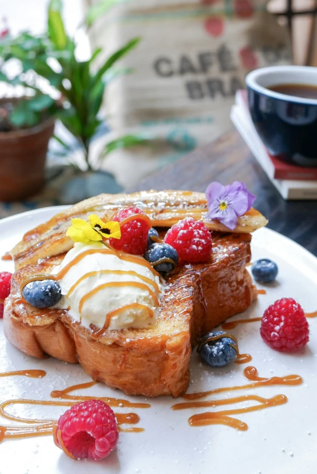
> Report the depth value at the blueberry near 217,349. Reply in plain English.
Depth: 29.6 cm.
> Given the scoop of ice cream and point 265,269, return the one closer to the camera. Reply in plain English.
Closer: the scoop of ice cream
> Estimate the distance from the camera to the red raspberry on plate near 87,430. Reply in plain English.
Roughly 25.9 cm from the viewpoint.
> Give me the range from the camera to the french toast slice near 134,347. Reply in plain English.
Estimated at 28.0 cm.
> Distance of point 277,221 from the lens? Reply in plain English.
Maybe 39.6 cm.
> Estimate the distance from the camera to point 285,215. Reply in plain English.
Somewhere near 40.2 cm.
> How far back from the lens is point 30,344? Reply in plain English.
About 29.9 cm.
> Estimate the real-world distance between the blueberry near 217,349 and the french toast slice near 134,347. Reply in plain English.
Around 3.7 cm.
